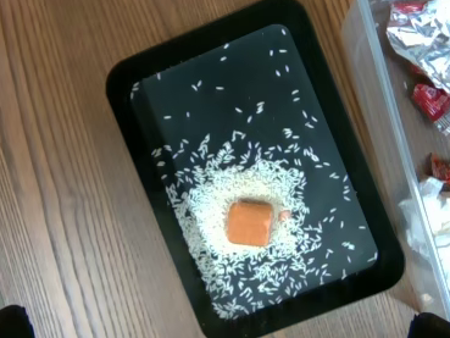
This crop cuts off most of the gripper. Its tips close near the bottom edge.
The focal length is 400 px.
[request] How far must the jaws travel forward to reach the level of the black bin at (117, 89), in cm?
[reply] about 31.0 cm
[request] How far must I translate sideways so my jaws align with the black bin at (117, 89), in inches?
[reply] 3.9 in left
